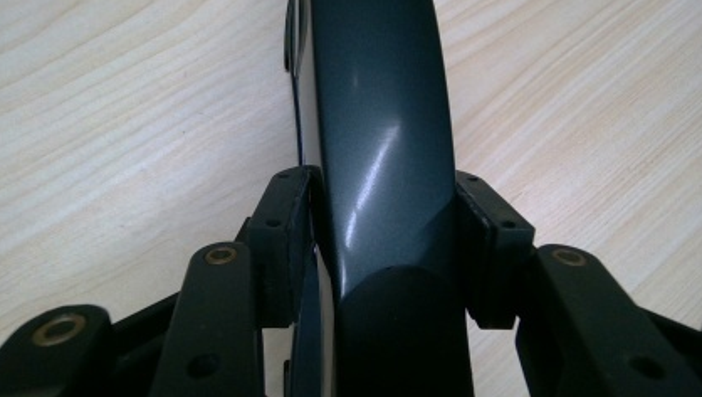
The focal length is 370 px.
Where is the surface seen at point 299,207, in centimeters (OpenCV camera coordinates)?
(-1.2, 0.2, 8.8)

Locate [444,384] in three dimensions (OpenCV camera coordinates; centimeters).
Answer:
(2.1, 4.1, 8.1)

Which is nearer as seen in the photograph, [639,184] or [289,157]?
[289,157]

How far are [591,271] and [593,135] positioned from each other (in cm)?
15.2

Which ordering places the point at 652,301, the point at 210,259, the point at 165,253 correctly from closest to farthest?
the point at 210,259, the point at 165,253, the point at 652,301

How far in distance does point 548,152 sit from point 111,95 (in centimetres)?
20.9

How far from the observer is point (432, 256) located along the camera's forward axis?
88mm

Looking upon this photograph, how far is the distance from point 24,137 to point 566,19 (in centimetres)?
27.1

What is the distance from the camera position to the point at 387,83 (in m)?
0.094

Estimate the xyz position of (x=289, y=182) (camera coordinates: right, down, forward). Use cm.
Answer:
(-1.7, -0.4, 9.9)

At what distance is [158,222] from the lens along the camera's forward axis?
0.509 ft

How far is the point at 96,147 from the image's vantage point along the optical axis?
0.156m

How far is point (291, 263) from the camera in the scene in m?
0.079

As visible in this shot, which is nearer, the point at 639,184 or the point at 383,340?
the point at 383,340

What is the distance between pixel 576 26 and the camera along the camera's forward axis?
7.85 inches

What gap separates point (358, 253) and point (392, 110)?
0.121 ft

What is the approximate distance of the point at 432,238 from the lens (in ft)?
0.291

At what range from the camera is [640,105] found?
19.7cm

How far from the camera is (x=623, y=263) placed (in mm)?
183

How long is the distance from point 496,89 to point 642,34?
9.9cm

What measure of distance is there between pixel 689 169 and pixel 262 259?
23.6 cm

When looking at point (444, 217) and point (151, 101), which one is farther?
point (151, 101)

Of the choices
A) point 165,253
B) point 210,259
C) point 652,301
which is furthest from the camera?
point 652,301
